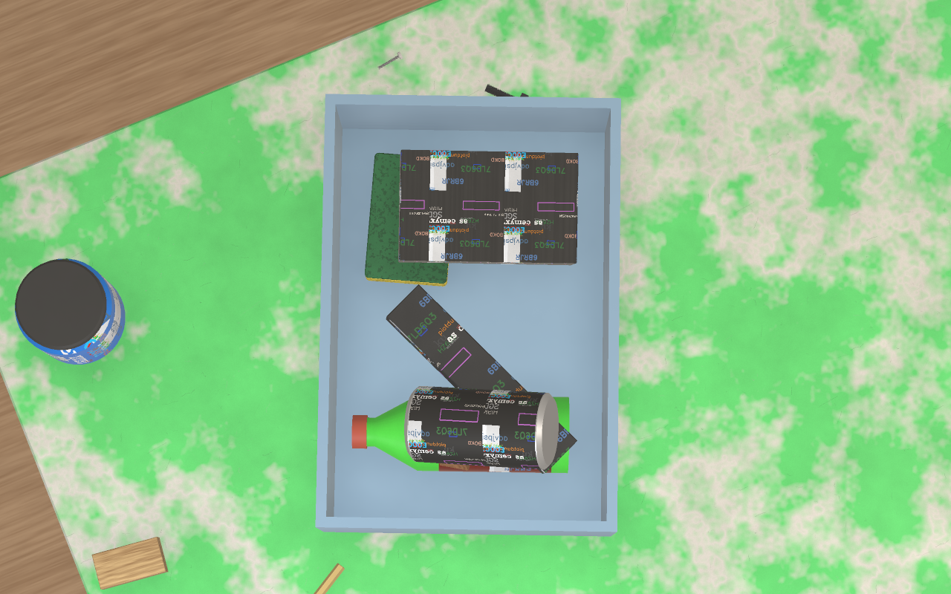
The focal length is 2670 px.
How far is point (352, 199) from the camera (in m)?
2.452
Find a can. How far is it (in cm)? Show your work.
Location: (481, 427)
Edges: (404, 422), (558, 432)
Size in the image = √((558 − 404)² + (432 − 422)²) = 154 px
True size ≈ 13.3 cm
Distance from the camera = focal length × true size ÷ size in the image = 2670 × 13.3 ÷ 154 = 230.6 cm
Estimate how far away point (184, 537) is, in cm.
241.8
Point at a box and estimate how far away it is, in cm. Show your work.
Location: (488, 207)
Edges: (399, 205), (577, 209)
Size in the image = √((577 − 399)² + (209 − 205)²) = 178 px
True size ≈ 15.8 cm
Distance from the camera = focal length × true size ÷ size in the image = 2670 × 15.8 ÷ 178 = 237.0 cm
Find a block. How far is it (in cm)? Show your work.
Location: (129, 563)
Edges: (96, 572), (163, 554)
Size in the image = √((163 − 96)² + (572 − 554)²) = 69 px
True size ≈ 6.2 cm
Distance from the camera = focal length × true size ÷ size in the image = 2670 × 6.2 ÷ 69 = 239.9 cm
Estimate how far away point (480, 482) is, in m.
2.420
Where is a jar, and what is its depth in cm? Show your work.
Location: (70, 311)
Edges: (35, 346), (103, 278)
Size in the image = √((103 − 35)² + (346 − 278)²) = 96 px
True size ≈ 8.4 cm
Distance from the camera = focal length × true size ÷ size in the image = 2670 × 8.4 ÷ 96 = 233.6 cm
